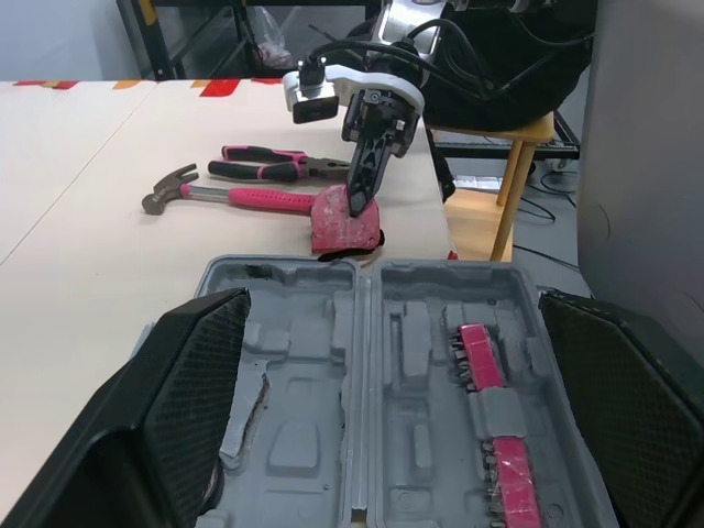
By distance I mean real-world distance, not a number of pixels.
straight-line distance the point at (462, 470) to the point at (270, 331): 0.148 metres
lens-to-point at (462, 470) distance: 0.234 metres
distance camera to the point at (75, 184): 0.453 metres
